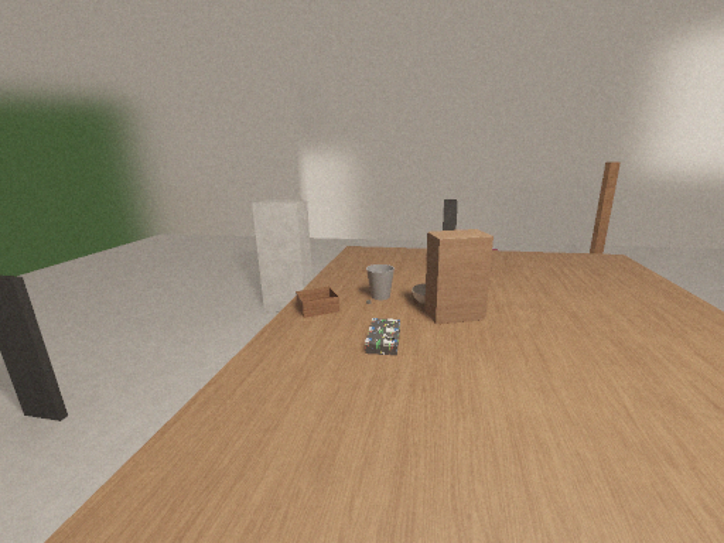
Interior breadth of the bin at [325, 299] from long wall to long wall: 8 centimetres
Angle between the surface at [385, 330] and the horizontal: 1°
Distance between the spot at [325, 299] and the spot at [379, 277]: 16 centimetres
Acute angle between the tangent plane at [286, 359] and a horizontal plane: 0°
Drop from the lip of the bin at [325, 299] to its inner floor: 4 centimetres
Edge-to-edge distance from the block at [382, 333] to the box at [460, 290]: 9 centimetres
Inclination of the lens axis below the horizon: 18°
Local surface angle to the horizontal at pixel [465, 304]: 90°
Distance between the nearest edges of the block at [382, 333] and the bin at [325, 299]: 12 centimetres
